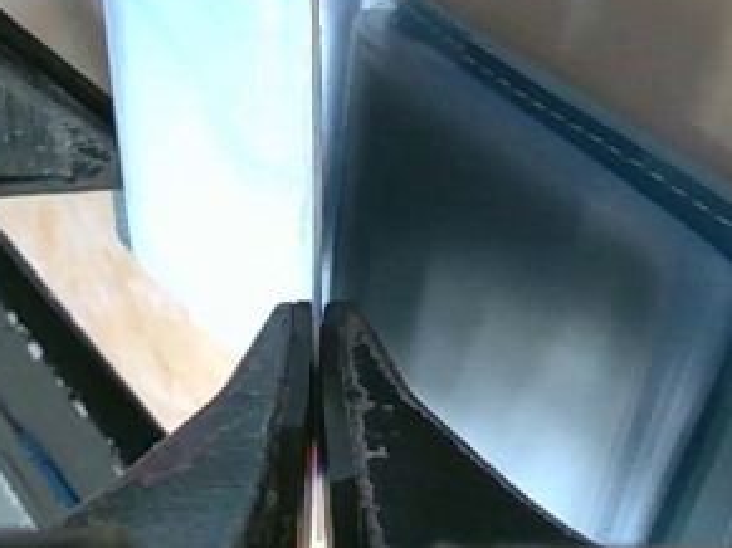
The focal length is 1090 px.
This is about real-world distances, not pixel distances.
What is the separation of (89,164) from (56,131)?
0.033 feet

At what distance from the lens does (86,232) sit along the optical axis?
0.302 meters

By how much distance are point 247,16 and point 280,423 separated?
0.308ft

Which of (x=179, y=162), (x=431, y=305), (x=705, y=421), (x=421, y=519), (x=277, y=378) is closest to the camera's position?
(x=421, y=519)

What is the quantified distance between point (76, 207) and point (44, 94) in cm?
7.8

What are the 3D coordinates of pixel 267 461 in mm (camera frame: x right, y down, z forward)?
(-8, 15, 92)

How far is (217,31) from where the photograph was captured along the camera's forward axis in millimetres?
184

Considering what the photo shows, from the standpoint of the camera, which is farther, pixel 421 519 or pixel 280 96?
pixel 280 96

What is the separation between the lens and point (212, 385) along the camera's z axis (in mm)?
268

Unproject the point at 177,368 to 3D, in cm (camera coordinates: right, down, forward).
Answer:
(-4.9, 2.4, 28.3)

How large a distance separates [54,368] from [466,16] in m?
0.273

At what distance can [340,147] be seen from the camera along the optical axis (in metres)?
0.171

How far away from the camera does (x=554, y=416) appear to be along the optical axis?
151mm

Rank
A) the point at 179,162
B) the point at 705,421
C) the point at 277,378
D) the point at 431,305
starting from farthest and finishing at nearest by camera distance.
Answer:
the point at 179,162 > the point at 431,305 > the point at 705,421 > the point at 277,378

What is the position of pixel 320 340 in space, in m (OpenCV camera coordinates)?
(-0.005, 0.008, 0.130)

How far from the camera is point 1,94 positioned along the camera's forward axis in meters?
0.226

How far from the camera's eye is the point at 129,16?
0.203 metres

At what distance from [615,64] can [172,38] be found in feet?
0.311

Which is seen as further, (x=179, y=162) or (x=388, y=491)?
(x=179, y=162)

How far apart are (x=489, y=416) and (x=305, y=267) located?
0.163 ft

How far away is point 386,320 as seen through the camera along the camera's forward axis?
6.98 inches

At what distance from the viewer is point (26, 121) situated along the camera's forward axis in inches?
9.04
